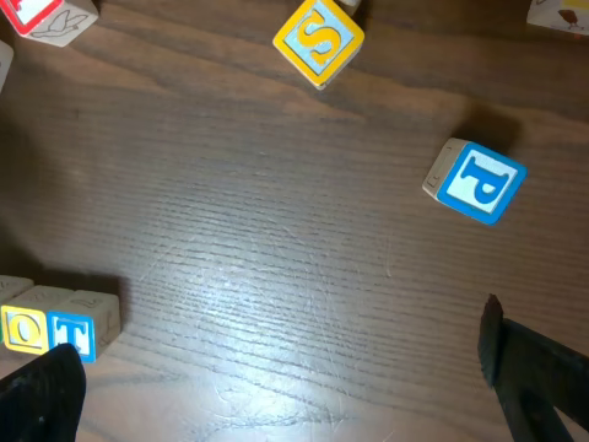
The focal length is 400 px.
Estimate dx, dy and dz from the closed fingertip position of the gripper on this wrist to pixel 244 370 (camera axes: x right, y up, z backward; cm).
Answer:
(-2.6, -6.1, -15.8)

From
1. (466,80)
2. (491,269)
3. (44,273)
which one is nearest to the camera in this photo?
(466,80)

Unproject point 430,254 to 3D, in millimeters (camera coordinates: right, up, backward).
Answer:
(74, -19, -223)

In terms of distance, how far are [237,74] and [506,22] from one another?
0.131m

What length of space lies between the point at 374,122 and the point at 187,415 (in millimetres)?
224

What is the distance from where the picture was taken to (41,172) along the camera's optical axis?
23.1 cm

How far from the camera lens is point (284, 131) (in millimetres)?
212

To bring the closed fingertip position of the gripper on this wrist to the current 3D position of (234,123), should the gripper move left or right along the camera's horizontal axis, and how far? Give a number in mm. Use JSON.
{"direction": "left", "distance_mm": 26}

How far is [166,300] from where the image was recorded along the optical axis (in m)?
0.245

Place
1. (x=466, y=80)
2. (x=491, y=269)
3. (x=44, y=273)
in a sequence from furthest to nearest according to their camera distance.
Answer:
1. (x=44, y=273)
2. (x=491, y=269)
3. (x=466, y=80)

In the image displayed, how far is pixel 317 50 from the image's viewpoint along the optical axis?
17.3 centimetres

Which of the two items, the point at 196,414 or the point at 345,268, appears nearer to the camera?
the point at 345,268

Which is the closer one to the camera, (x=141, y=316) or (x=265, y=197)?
(x=265, y=197)

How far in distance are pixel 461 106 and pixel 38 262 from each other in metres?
0.266

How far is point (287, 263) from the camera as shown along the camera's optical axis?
9.10 inches

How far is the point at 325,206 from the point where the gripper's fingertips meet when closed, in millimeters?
135

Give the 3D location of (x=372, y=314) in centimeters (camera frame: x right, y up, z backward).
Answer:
(4.5, -5.5, -23.5)

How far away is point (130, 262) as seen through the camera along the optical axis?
0.240m

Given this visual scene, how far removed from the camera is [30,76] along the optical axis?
0.711ft

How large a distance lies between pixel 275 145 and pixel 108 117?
0.317ft

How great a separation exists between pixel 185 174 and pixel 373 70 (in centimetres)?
11.5

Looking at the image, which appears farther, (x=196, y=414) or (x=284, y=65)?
(x=196, y=414)

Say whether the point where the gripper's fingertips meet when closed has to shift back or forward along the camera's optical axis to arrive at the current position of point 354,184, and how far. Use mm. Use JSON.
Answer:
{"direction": "forward", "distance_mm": 121}

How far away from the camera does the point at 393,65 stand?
0.200 metres

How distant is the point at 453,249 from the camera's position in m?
0.221

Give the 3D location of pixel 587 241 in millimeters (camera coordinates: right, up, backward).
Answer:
(151, -11, -214)

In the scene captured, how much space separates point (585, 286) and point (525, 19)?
14.1 cm
